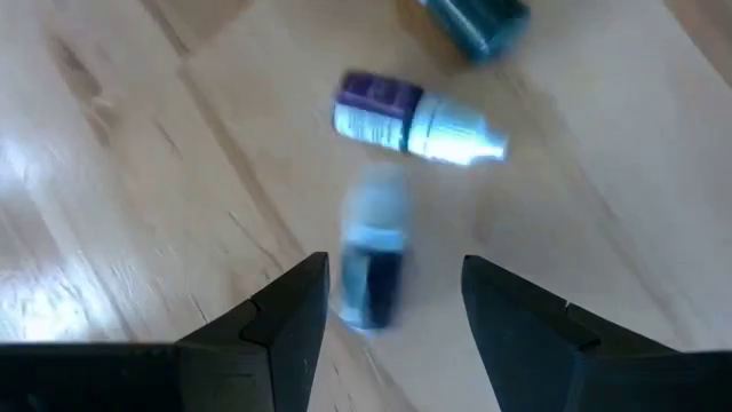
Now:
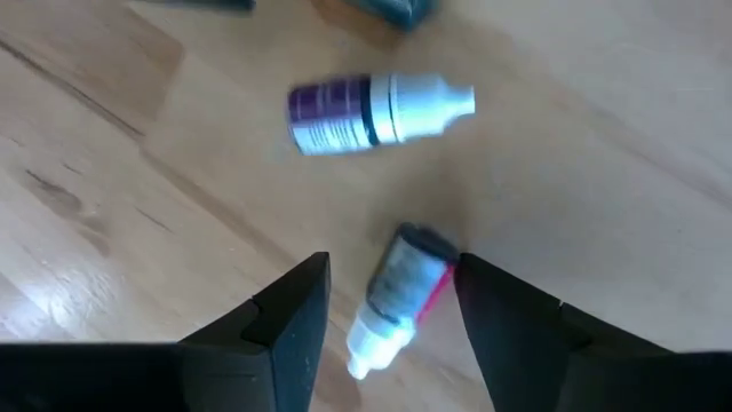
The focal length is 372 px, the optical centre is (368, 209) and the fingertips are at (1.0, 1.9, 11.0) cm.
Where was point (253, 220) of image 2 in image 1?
[261, 173]
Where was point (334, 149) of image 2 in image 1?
[365, 137]
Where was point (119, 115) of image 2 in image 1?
[173, 24]
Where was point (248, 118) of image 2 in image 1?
[297, 82]
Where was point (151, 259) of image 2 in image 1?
[147, 169]
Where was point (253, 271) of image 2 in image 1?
[247, 224]
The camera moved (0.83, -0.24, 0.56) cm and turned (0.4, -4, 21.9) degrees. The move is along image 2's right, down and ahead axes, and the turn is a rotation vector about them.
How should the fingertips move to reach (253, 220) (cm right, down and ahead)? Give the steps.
Same point in image 1: (261, 173)
Lens distortion: small
Without the rotation = (261, 173) rotated by (-0.4, 4, -21.9) degrees = (283, 213)
Disparity in x = 283 - 253 = 30 px
Pixels from centre = 283 - 368 = -85 px
Depth = (focal length * move right - pixels from centre * move ahead) / disparity = (372 * 0.83 - (-85) * 0.56) / 30 = (308.76 - (-47.6)) / 30 = 356.36 / 30 = 11.9 cm
Right of the camera = (x - centre x) * depth / focal length = (253 - 368) * 11.9 / 372 = -3.7 cm
Down from the camera = (y - centre y) * depth / focal length = (220 - 209) * 11.9 / 372 = 0.4 cm
Offset = (right, down, depth) - fingertips = (-3.7, 0.4, 11.9) - (1.0, 1.9, 11.0) = (-4.7, -1.5, 0.9) cm
Would the fingertips close on that exact spot? maybe
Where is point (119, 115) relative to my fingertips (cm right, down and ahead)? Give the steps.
Same point in image 1: (173, 24)
Lens distortion: small
Without the rotation = (173, 24) rotated by (-0.4, 4, -21.9) degrees = (154, 112)
Disparity in x = 154 - 119 = 35 px
Pixels from centre = 154 - 368 = -214 px
Depth = (focal length * move right - pixels from centre * move ahead) / disparity = (372 * 0.83 - (-214) * 0.56) / 35 = (308.76 - (-119.84)) / 35 = 428.6 / 35 = 12.2 cm
Right of the camera ≈ -8.3 cm
Down from the camera ≈ -3.2 cm
Offset = (right, down, depth) - fingertips = (-8.3, -3.2, 12.2) - (1.0, 1.9, 11.0) = (-9.3, -5.1, 1.2) cm
Would the fingertips close on that exact spot? no
